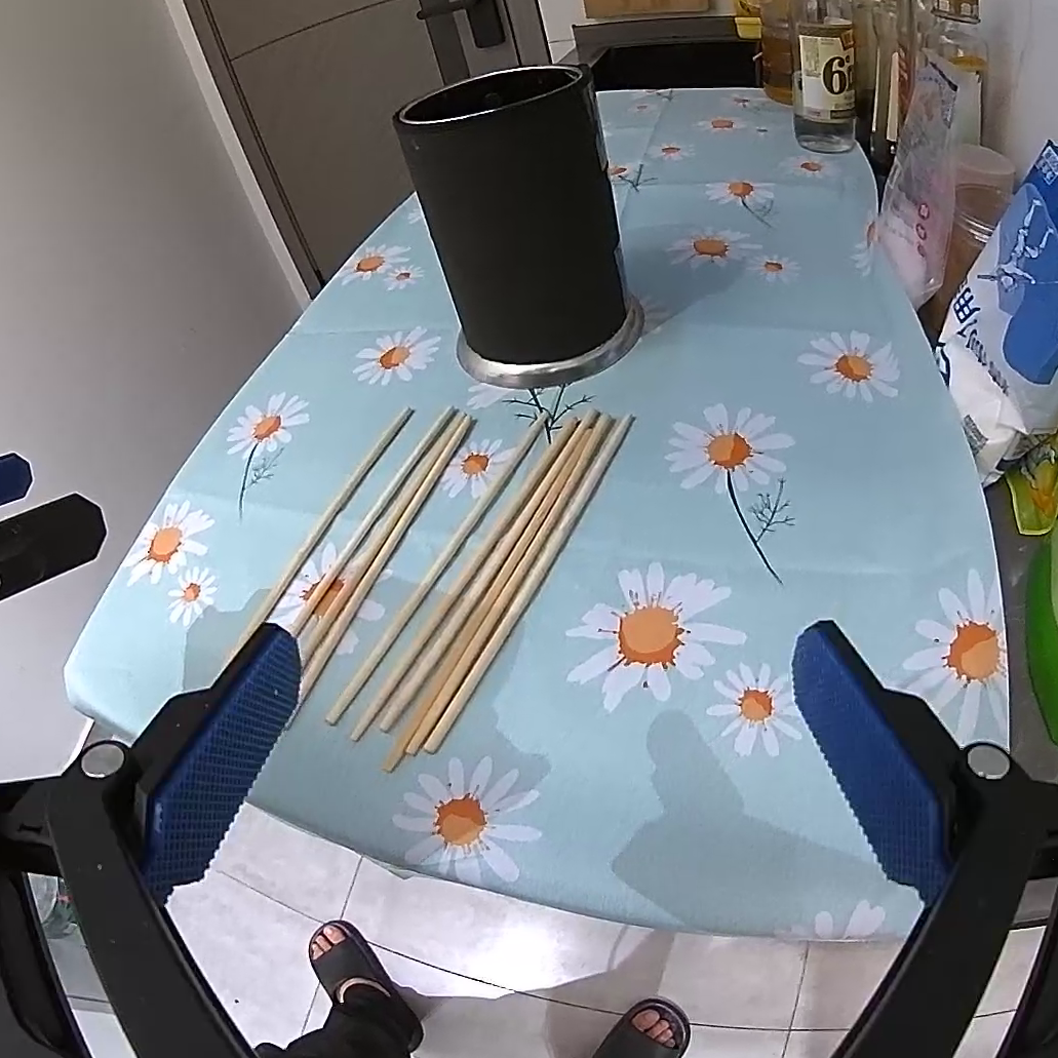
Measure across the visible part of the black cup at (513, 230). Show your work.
True size ≈ 10.0 cm
Edge pixels: (435, 246), (615, 210)
Size in pixels = √((615 − 435)² + (246 − 210)²) = 184 px
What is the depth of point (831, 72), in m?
0.472
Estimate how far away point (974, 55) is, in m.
0.275
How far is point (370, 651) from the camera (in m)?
0.266
